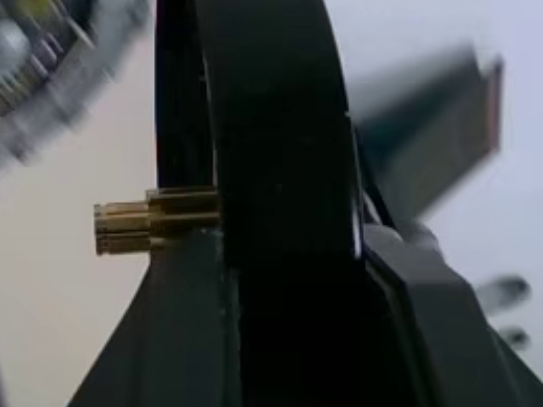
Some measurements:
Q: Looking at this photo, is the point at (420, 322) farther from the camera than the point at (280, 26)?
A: No
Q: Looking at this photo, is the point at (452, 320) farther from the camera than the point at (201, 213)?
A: No
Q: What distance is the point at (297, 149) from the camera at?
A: 8.6 cm
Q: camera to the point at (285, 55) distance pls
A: 9.2 cm
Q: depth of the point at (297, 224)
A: 8.3 cm
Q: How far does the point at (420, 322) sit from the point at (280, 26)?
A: 3.9 cm
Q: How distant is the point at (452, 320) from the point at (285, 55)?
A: 3.6 cm
